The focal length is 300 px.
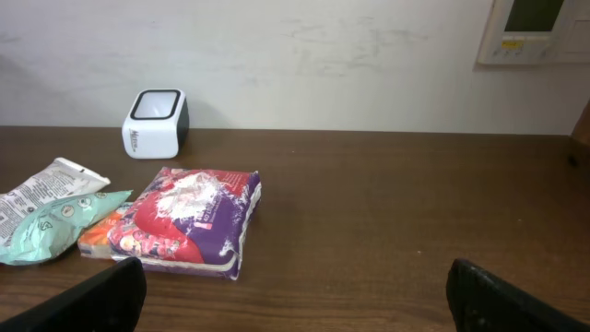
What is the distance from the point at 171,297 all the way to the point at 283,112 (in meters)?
0.413

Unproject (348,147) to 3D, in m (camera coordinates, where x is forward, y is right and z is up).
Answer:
(0.558, 0.104, 0.033)

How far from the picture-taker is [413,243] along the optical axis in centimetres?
34.1

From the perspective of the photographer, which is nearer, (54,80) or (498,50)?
(498,50)

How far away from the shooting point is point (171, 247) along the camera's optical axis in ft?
0.883

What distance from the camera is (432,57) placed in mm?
541

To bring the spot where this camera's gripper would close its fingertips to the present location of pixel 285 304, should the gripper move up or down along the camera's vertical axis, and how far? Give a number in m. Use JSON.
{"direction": "down", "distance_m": 0.093}

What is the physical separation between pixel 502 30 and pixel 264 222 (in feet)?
1.682

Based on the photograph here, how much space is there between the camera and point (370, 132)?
2.032ft

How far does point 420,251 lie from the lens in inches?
13.05

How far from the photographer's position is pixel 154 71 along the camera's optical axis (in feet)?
1.883

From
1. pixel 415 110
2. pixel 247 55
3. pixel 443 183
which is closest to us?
pixel 443 183

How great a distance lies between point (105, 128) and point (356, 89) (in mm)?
528

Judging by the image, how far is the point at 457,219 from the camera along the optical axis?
38.1cm

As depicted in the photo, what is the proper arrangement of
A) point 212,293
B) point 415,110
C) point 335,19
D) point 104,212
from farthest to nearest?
point 415,110, point 335,19, point 104,212, point 212,293

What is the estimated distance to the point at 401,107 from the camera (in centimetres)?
59.3

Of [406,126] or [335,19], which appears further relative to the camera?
[406,126]

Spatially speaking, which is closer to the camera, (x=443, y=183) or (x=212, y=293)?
(x=212, y=293)

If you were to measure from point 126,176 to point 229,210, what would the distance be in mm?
255

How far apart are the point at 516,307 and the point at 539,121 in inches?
27.75

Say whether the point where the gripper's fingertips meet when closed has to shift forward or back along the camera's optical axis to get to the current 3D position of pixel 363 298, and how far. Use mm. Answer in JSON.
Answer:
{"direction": "forward", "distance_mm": 185}

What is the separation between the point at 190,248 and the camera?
0.268 meters

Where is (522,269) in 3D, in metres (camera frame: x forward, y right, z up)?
(0.309, 0.240, -0.110)

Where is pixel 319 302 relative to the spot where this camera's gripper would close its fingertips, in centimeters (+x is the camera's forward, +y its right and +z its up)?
(18.1, 2.5, -9.2)

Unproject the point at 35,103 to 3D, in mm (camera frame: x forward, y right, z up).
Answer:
(616, -535, 127)

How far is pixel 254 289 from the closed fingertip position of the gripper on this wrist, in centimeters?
21.4

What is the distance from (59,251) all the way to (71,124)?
18.05 inches
